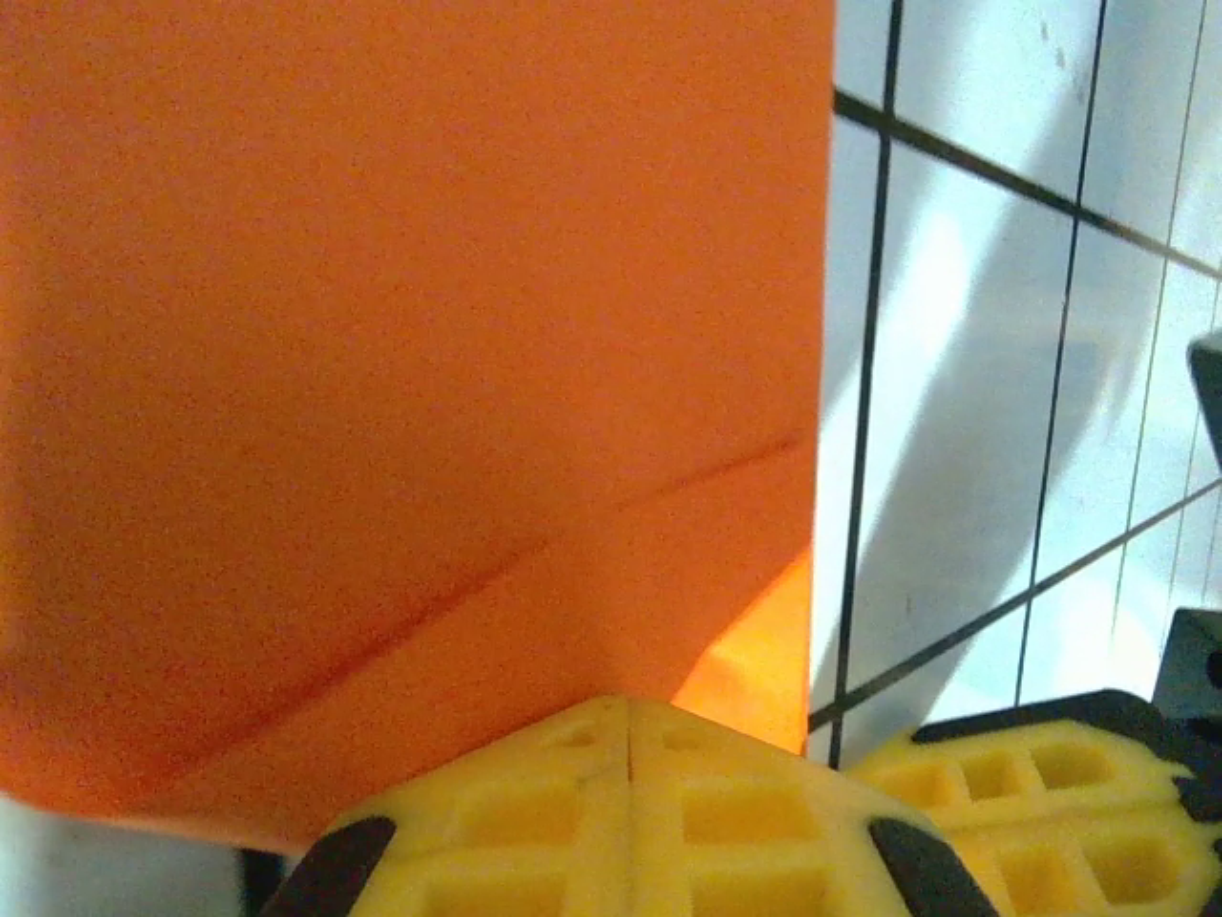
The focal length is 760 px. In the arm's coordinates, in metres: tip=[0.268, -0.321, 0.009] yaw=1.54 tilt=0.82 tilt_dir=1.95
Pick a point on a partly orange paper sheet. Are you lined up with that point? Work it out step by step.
Partly orange paper sheet: at (409, 310)
Going straight down, the gripper lands at: (618, 738)
Error right in the picture ≈ -0.027 m
Error up in the picture ≈ 0.052 m
Picture right, in the arm's axes = (cos(yaw), sin(yaw)) = (cos(1.54), sin(1.54)) = (0.031, 1.000)
Picture up, in the arm's axes = (-sin(yaw), cos(yaw)) = (-1.000, 0.031)
Move = error right * picture right + error up * picture up = -0.027 * (0.031, 1.000) + 0.052 * (-1.000, 0.031) = (-0.053, -0.025) m
New position = tip + move = (0.268, -0.321) + (-0.053, -0.025) = (0.215, -0.346) m
Distance to move = sqrt((-0.053)^2 + (-0.025)^2) = 0.059 m
Lined up (within 0.02 m)? 0.059 >= 0.02, so no
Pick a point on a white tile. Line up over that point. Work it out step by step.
White tile: at (995, 71)
Going straight down, the gripper lands at: (618, 738)
Error right in the picture ≈ 0.101 m
Error up in the picture ≈ 0.101 m
Picture right, in the arm's axes = (cos(yaw), sin(yaw)) = (cos(1.54), sin(1.54)) = (0.031, 1.000)
Picture up, in the arm's axes = (-sin(yaw), cos(yaw)) = (-1.000, 0.031)
Move = error right * picture right + error up * picture up = 0.101 * (0.031, 1.000) + 0.101 * (-1.000, 0.031) = (-0.098, 0.104) m
New position = tip + move = (0.268, -0.321) + (-0.098, 0.104) = (0.170, -0.217) m
Distance to move = sqrt((-0.098)^2 + 0.104^2) = 0.143 m
Lined up before moving (within 0.02 m)? 0.143 >= 0.02, so no
